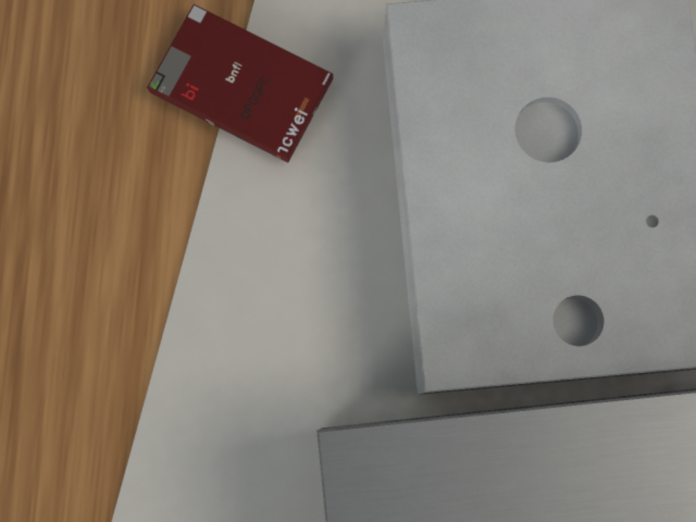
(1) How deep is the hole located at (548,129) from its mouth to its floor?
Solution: 0.7cm
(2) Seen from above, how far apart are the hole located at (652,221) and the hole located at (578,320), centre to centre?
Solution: 4.6cm
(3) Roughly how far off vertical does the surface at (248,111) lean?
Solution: 90 degrees
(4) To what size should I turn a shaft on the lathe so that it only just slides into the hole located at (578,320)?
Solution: 1.9cm
